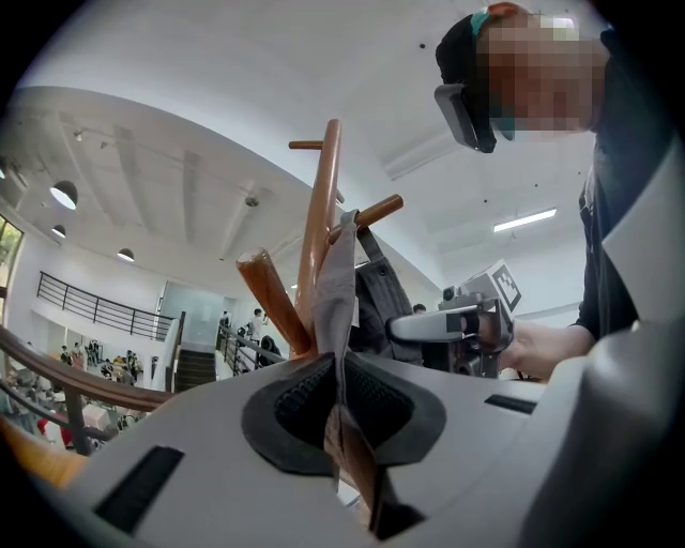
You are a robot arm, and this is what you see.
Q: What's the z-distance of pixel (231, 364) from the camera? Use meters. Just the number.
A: 2.83
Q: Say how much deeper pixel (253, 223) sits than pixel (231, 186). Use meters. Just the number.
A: 0.98
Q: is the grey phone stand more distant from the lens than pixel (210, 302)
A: Grey phone stand not found.
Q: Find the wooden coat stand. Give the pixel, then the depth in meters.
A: (320, 203), 0.17 m
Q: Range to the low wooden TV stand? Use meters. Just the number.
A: Not visible.
